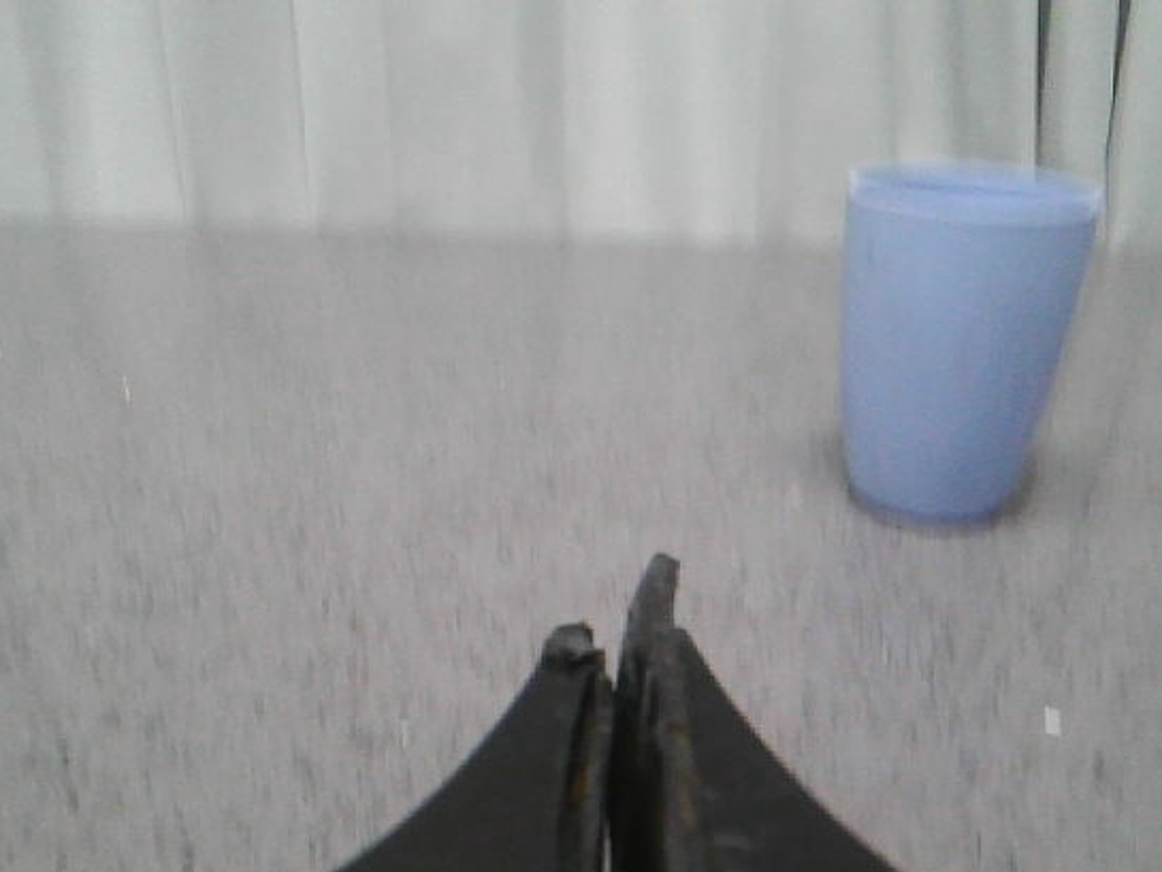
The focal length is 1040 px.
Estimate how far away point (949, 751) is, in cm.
25.0
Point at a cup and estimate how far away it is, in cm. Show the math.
Pixel: (962, 344)
Edge pixels: (840, 333), (1063, 352)
Span in the image = √((1063 - 840)² + (352 - 333)²) = 224 px
Physical span ≈ 7.0 cm
Depth = focal length × physical span / span in the image = 1040 × 7.0 / 224 = 32.5 cm
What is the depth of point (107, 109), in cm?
74.3
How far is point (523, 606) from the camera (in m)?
0.307
